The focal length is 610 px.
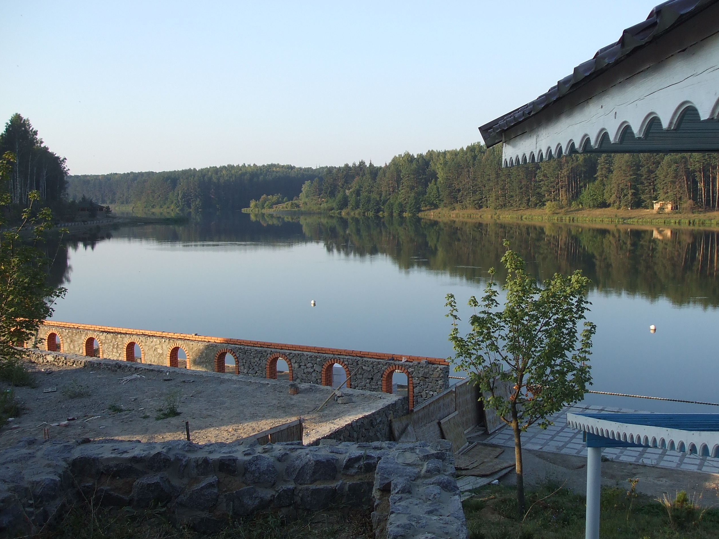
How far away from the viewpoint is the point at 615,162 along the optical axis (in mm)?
62071

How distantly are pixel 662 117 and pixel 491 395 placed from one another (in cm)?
820

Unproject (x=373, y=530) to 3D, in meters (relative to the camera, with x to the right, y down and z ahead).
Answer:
(0.10, 1.87, 4.36)

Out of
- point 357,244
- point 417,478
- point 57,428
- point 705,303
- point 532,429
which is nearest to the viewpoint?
point 417,478

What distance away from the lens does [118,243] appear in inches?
2540

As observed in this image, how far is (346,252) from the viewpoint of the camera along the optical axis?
5307 centimetres

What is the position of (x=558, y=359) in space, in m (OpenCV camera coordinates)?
(3.76, 1.71, 11.52)

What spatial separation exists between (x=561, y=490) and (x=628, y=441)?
6.98m

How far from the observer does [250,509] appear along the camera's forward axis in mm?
4745

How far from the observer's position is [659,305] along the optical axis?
28305 millimetres

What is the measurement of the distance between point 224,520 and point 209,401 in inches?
327

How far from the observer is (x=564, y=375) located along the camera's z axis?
32.0 feet

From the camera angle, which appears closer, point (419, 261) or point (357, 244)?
point (419, 261)

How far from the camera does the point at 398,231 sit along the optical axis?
72.1 m

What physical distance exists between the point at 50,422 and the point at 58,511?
7.39 m

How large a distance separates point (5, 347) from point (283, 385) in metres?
5.53

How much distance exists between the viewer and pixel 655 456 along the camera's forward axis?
39.7 feet

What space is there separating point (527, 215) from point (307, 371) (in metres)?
65.3

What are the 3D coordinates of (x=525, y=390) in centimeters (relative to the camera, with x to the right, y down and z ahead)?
(445, 324, 1632)

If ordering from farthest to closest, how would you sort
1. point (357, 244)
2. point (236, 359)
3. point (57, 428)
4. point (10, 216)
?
point (357, 244) > point (10, 216) > point (236, 359) > point (57, 428)

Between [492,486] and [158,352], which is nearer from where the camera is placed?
[492,486]

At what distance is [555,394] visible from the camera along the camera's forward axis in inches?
376

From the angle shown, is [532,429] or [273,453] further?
[532,429]
